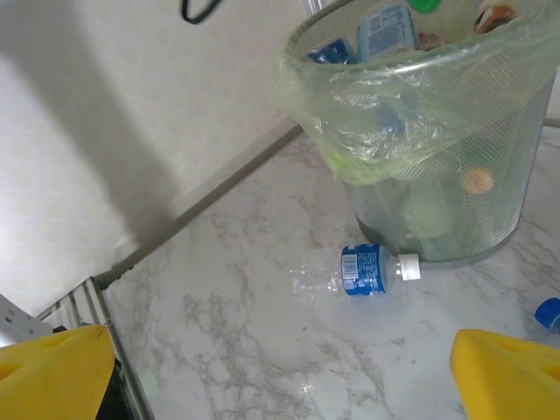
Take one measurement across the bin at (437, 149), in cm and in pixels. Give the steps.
Actual size ~ 22.4 cm
Opposite edges: (305, 131), (541, 131)
Size in pixels = 541 - 305 = 236 px
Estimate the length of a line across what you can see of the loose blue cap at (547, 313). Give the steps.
Actual size ~ 2.8 cm
Opposite edges: (547, 299), (547, 329)
Size in pixels = 329 - 299 = 30 px
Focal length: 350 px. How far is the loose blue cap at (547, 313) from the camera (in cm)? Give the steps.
Depth = focal length * actual size / size in pixels = 350 * 2.8 / 30 = 32.7 cm
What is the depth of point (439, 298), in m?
0.41
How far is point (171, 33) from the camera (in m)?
0.61
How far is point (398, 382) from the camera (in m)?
0.36
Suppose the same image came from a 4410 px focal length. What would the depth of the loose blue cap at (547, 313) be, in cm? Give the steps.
Depth = focal length * actual size / size in pixels = 4410 * 2.8 / 30 = 411.6 cm
